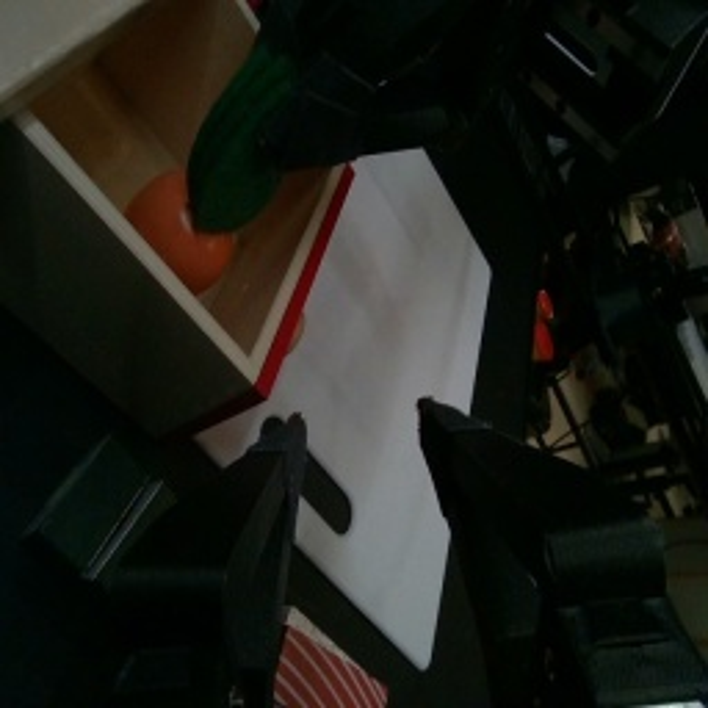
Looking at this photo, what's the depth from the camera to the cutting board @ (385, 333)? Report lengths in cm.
Around 36.6 cm.
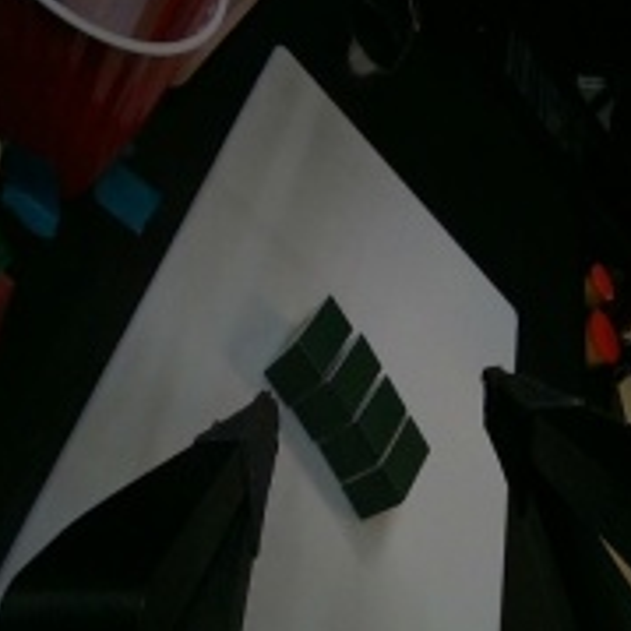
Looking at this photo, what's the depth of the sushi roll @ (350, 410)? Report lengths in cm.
Around 30.4 cm.
